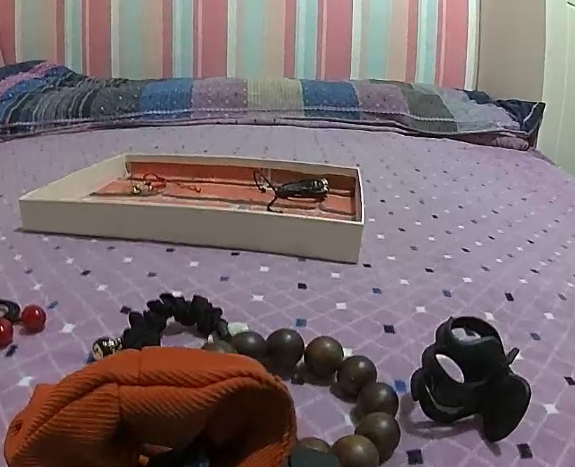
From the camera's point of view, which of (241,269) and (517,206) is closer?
(241,269)

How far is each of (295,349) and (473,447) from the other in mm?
95

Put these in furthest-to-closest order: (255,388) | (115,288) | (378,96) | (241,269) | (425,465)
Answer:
(378,96)
(241,269)
(115,288)
(425,465)
(255,388)

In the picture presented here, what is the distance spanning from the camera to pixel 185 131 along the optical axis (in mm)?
1059

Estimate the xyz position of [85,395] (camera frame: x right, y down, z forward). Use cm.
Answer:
(-4.4, 3.4, 8.2)

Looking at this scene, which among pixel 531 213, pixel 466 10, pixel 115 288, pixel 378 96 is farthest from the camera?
pixel 466 10

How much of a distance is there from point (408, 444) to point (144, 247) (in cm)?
26.4

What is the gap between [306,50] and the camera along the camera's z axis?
178.2 centimetres

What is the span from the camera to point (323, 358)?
0.197m

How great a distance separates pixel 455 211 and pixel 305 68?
1476mm

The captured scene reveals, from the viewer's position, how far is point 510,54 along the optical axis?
56.51 inches

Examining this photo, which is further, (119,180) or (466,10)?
(466,10)

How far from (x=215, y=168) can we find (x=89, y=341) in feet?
1.295

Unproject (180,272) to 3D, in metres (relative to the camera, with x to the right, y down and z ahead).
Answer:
(-0.077, 0.027, 0.304)

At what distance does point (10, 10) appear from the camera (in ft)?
5.420

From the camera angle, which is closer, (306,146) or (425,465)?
(425,465)

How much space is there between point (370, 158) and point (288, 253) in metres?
0.495

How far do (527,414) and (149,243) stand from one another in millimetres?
308

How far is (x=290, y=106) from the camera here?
4.080 feet

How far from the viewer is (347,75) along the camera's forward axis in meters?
1.818

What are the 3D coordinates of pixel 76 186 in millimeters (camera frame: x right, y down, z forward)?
(-250, -64, 477)

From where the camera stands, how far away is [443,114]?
1311 mm

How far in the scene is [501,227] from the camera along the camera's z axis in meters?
0.478
